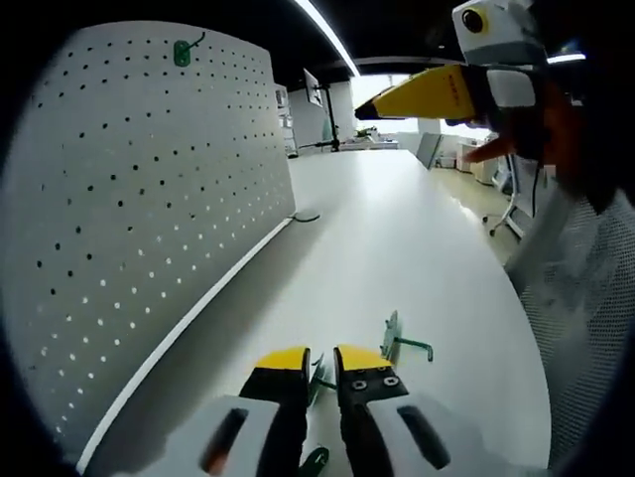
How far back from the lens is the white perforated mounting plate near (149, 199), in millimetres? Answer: 149 millimetres
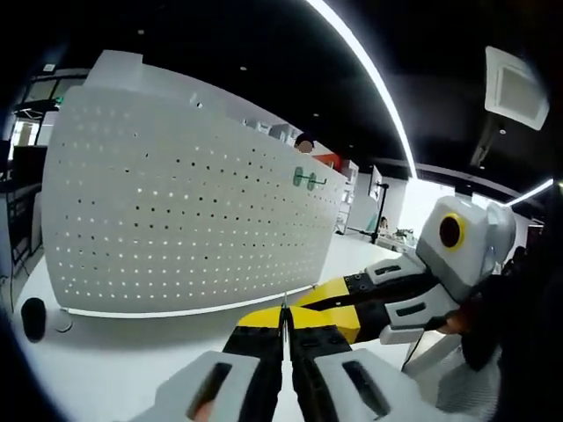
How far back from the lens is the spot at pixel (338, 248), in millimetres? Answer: 1274 millimetres
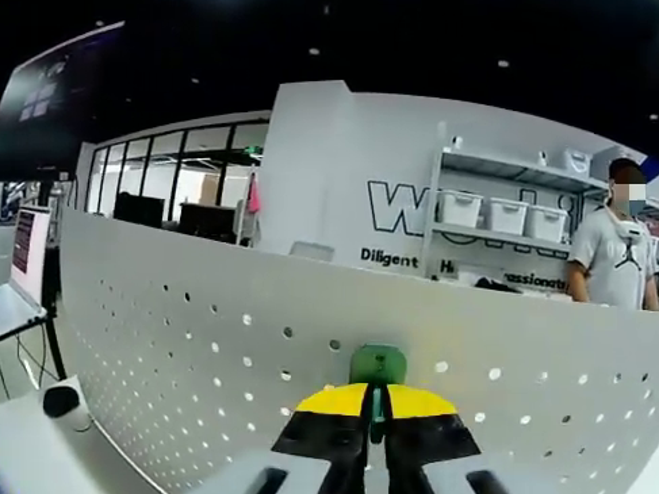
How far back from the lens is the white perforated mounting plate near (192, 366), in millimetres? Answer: 170 millimetres
